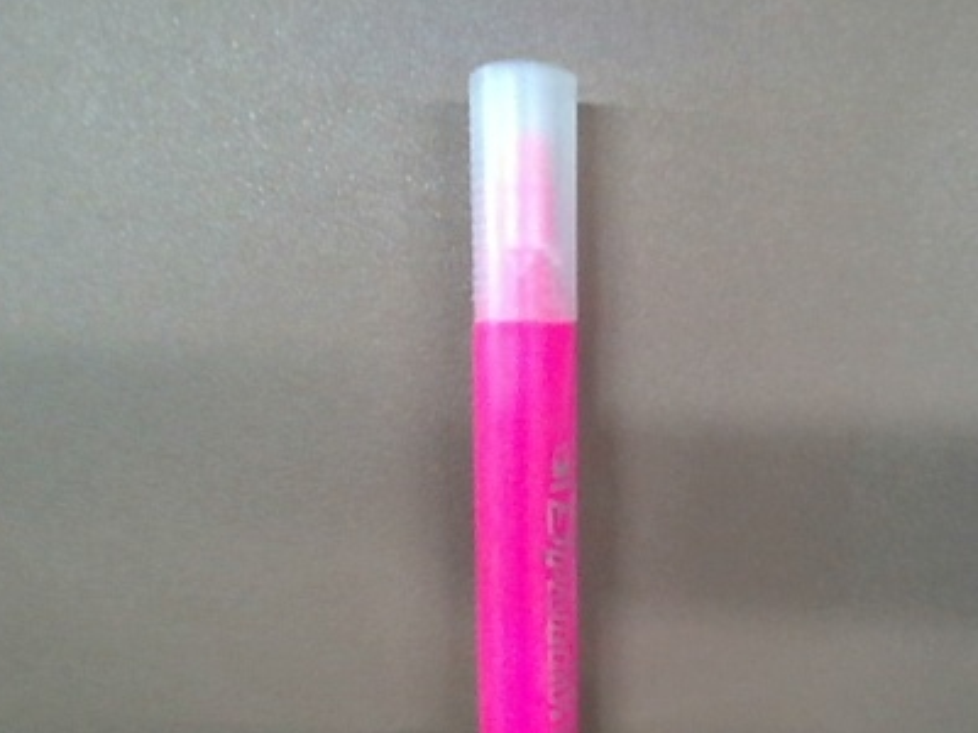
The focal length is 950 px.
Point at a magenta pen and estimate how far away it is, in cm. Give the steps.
Location: (524, 98)
Edge pixels: (474, 498), (574, 498)
Span in pixels = 574 - 474 = 100 px
Actual span ≈ 1.5 cm
Distance from the camera = focal length × actual span / span in pixels = 950 × 1.5 / 100 = 14.2 cm
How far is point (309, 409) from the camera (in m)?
0.15
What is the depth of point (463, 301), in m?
0.15
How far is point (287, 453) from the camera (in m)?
0.16
